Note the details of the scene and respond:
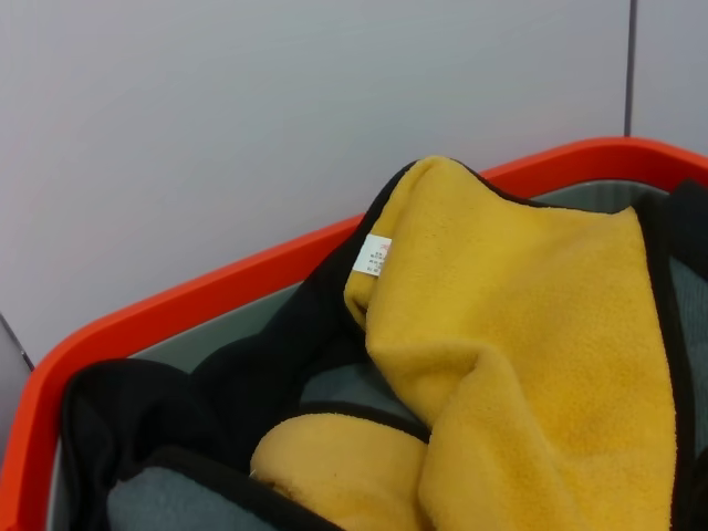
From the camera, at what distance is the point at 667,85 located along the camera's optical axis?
450 mm

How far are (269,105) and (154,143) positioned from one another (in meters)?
0.065

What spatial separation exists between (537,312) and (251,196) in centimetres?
18.1

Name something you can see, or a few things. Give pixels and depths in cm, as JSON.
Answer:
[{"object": "towel", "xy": [520, 344], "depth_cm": 28.7}]

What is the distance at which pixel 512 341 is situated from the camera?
0.290m

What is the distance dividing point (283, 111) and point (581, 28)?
0.189m

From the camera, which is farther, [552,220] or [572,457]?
[552,220]

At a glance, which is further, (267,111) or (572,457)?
(267,111)

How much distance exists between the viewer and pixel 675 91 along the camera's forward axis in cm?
45.5

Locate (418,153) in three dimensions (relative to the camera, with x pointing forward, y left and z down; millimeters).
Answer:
(417, -45, -71)

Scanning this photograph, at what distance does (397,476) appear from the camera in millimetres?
264

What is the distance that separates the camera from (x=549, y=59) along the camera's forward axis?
41.4cm

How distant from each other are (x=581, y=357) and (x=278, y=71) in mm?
214

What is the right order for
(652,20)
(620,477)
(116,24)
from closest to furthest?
1. (620,477)
2. (116,24)
3. (652,20)

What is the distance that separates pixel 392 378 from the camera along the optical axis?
30.6 centimetres

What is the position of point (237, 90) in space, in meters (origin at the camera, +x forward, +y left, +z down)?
(0.361, 0.058, -0.095)

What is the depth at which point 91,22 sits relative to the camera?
1.058 ft

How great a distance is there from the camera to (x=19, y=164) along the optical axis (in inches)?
13.49
